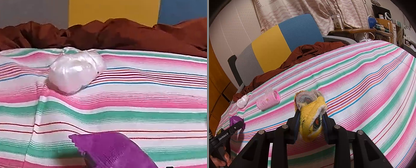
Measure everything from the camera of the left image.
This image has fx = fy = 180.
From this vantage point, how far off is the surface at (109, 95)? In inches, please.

~7.8 inches

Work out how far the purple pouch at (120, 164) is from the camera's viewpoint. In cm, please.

~9.0 centimetres

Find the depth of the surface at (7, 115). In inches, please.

~6.7 inches

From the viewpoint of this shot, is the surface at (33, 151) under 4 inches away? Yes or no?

no

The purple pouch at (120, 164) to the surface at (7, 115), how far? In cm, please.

~13.7 centimetres

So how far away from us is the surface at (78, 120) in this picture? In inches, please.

~6.5 inches

